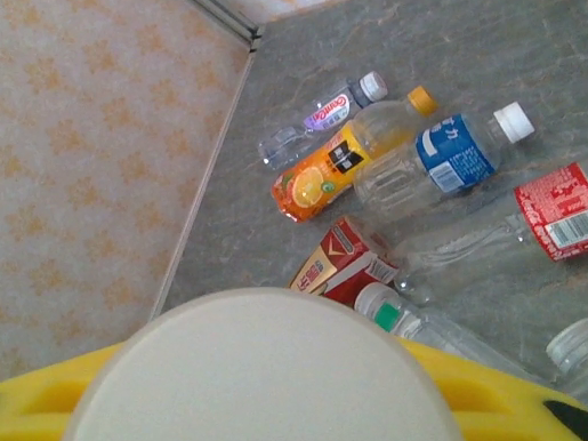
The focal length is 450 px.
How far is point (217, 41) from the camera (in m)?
0.846
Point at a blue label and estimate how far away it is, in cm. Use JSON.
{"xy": [457, 166], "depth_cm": 38.4}
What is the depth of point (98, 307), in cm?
75.3
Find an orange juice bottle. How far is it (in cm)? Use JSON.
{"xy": [386, 123], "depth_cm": 45.6}
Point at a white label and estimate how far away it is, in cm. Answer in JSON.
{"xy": [586, 225], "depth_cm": 29.9}
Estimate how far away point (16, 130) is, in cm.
65.0
